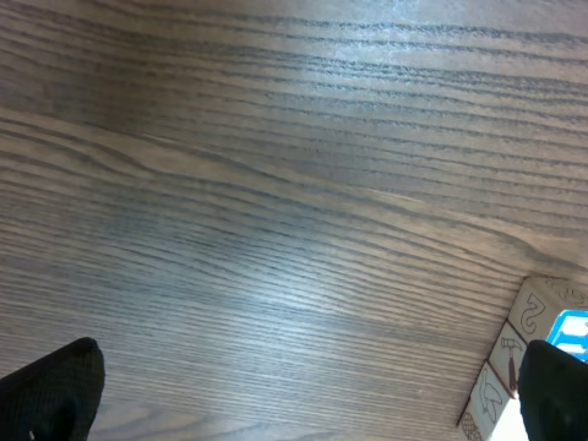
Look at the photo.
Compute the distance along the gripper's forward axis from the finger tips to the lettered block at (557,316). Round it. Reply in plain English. Along where the gripper points, the separation between its tips and the lettered block at (557,316) is 8 cm.
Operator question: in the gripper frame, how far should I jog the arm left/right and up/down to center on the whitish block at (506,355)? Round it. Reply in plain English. Aligning the claw with the whitish block at (506,355) in gripper coordinates takes 11 cm right and 9 cm down.
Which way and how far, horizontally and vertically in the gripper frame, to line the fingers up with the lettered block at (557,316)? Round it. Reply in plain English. Aligning the claw with the lettered block at (557,316) in the gripper frame takes 12 cm right and 5 cm down.
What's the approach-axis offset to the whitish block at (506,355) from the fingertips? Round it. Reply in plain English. The forward offset of the whitish block at (506,355) from the gripper's fingertips along the gripper's pointing direction is 10 cm.
